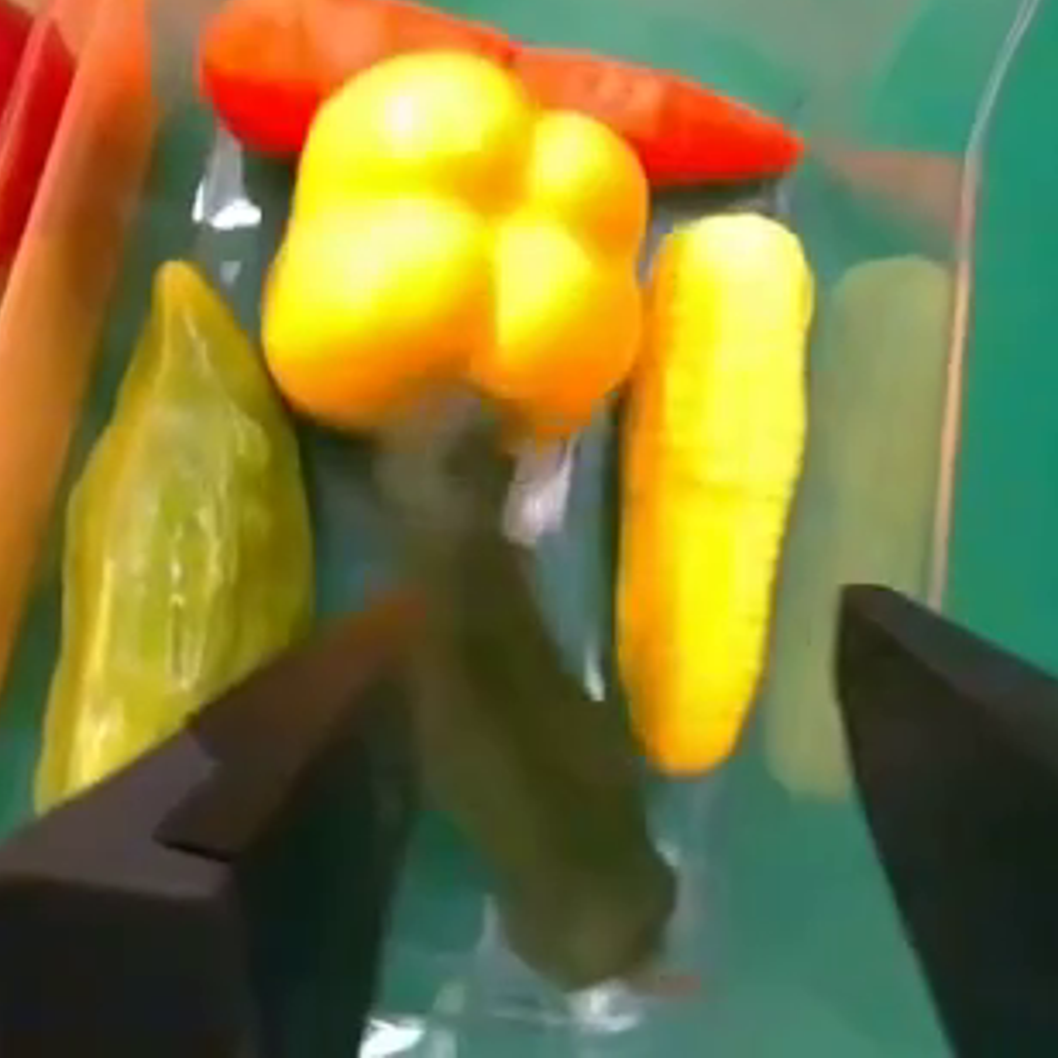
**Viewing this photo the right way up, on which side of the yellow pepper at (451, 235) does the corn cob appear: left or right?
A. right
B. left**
A

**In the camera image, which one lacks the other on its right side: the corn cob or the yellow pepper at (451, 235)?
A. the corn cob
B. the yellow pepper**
A

